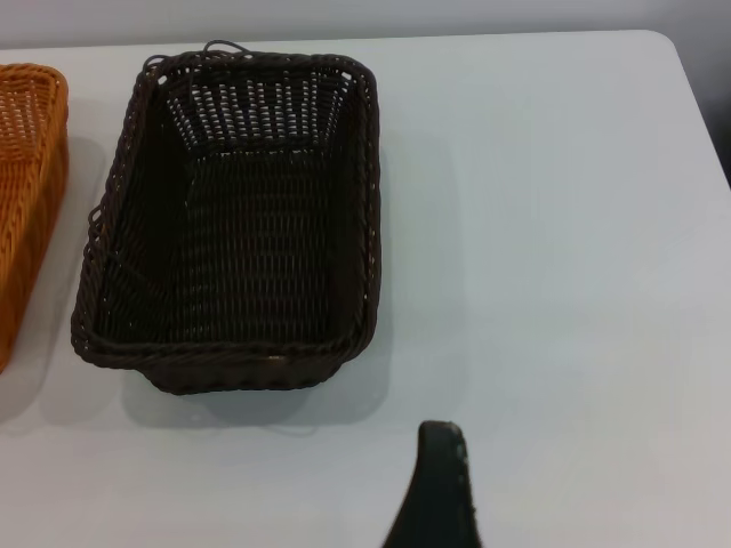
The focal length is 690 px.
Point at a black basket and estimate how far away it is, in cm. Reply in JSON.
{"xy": [241, 218], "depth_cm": 59.8}
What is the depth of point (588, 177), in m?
0.62
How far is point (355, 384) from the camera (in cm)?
51.7
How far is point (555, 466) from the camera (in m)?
0.48
